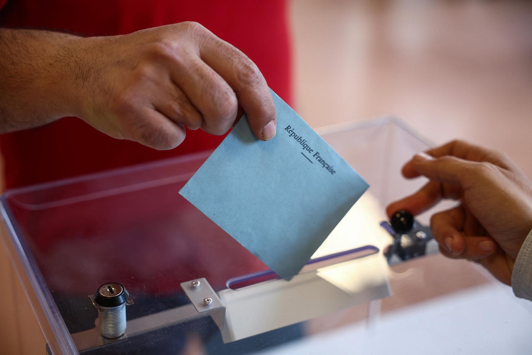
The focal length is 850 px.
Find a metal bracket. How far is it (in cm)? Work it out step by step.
Location: (205, 299)
Endpoints: (188, 281), (224, 324)
Span in pixels = sqrt((224 - 188)^2 + (324 - 281)^2) = 56 px
Actual span: about 3.7 cm
Depth = focal length * actual span / span in pixels = 850 * 3.7 / 56 = 56.2 cm
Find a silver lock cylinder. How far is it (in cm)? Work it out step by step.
Location: (112, 309)
Endpoints: (110, 282), (112, 337)
Span in pixels = sqrt((112 - 110)^2 + (337 - 282)^2) = 55 px
Actual span: about 3.4 cm
Depth = focal length * actual span / span in pixels = 850 * 3.4 / 55 = 52.5 cm
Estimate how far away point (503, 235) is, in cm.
60.8
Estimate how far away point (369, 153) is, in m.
0.754
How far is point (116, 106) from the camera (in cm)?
49.7
